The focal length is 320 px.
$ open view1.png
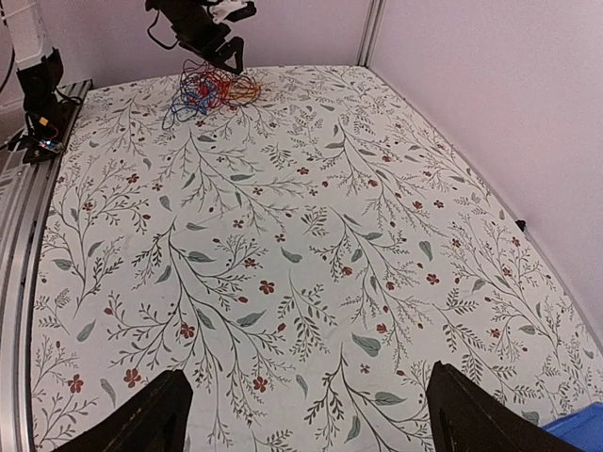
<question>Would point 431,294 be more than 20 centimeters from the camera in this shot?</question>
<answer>Yes.</answer>
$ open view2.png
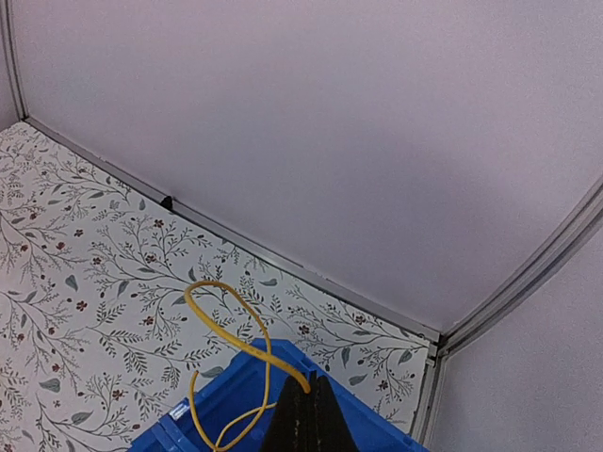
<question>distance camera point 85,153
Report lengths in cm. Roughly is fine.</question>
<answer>59 centimeters.</answer>
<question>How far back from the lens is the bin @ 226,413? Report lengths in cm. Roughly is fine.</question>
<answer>33 centimeters.</answer>
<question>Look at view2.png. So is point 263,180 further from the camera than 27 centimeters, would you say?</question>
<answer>Yes.</answer>
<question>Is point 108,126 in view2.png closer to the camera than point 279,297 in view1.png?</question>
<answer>No.</answer>
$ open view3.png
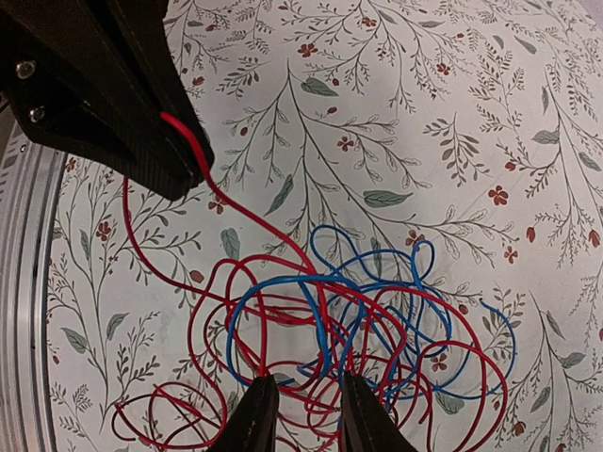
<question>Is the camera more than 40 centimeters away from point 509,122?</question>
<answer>No.</answer>
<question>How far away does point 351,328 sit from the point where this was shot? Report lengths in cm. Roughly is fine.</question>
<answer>19 centimeters.</answer>
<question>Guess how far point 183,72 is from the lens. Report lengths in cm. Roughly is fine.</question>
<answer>27 centimeters.</answer>
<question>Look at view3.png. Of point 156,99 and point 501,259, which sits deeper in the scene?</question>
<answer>Point 501,259.</answer>
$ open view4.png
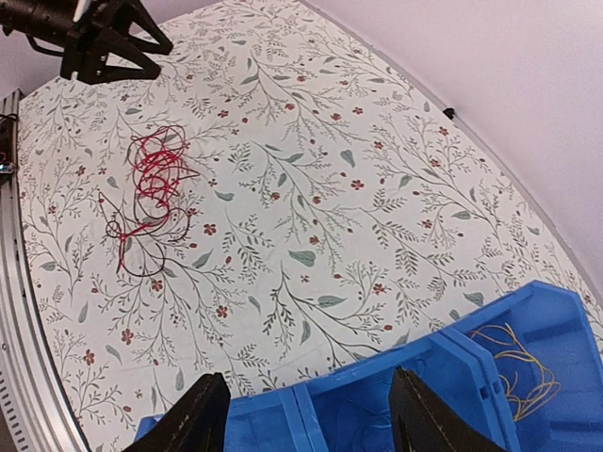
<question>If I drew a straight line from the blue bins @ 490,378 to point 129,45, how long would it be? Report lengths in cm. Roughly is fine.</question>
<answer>44 centimeters.</answer>
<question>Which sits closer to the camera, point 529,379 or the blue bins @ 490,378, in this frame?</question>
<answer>The blue bins @ 490,378.</answer>
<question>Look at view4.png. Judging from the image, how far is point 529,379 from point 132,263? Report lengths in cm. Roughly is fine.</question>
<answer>52 centimeters.</answer>
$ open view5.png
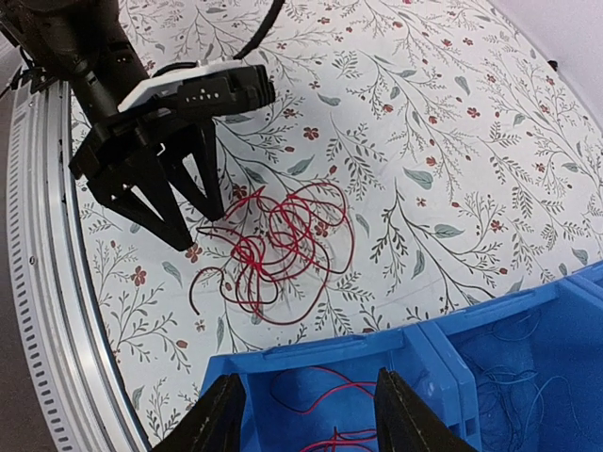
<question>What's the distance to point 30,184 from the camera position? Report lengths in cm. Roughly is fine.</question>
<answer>32 centimeters.</answer>
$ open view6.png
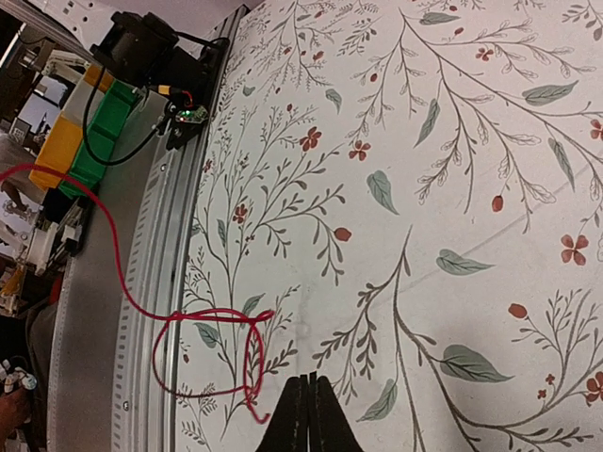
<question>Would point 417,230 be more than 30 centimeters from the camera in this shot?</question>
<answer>No.</answer>
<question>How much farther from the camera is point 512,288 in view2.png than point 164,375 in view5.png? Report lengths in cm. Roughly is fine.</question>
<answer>12 centimeters.</answer>
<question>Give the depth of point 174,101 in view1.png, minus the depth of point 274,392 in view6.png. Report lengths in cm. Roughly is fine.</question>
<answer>39 centimeters.</answer>
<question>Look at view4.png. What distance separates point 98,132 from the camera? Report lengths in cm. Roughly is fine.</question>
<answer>46 centimeters.</answer>
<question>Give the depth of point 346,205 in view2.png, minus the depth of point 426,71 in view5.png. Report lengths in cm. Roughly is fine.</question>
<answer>8 centimeters.</answer>
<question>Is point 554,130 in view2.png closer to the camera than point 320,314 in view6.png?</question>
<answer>No.</answer>
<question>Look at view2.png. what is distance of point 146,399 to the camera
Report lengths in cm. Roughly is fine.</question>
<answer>32 centimeters.</answer>
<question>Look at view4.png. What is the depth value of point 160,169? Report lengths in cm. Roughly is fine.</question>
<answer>43 centimeters.</answer>
